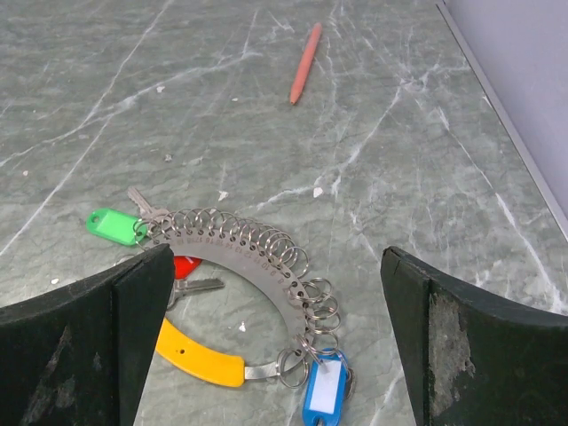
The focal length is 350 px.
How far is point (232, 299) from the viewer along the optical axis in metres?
0.240

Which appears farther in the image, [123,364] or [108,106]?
[108,106]

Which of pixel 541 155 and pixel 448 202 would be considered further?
pixel 541 155

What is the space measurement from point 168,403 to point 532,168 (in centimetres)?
35.4

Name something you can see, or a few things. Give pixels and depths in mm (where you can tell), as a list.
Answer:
- keyring (257, 253)
- red-tagged key (185, 267): 248 mm
- blue-tagged key (324, 394): 204 mm
- green-tagged key (114, 225): 261 mm
- orange-yellow band (200, 355)

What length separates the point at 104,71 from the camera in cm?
35.9

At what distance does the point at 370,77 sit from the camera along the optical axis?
0.376 metres

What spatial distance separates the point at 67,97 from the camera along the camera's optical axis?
13.26 inches

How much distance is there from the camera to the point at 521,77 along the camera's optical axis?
0.385 m

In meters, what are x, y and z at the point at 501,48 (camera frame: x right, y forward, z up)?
(0.253, 0.414, 0.195)

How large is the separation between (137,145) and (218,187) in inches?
3.49

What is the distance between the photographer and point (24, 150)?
29.9 cm

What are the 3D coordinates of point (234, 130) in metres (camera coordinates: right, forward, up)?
(-0.052, 0.324, 0.075)

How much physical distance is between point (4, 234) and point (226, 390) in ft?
0.661

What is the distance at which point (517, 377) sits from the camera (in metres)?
0.063

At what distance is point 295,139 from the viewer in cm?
32.2

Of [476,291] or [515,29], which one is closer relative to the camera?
[476,291]

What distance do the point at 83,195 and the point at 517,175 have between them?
0.374m
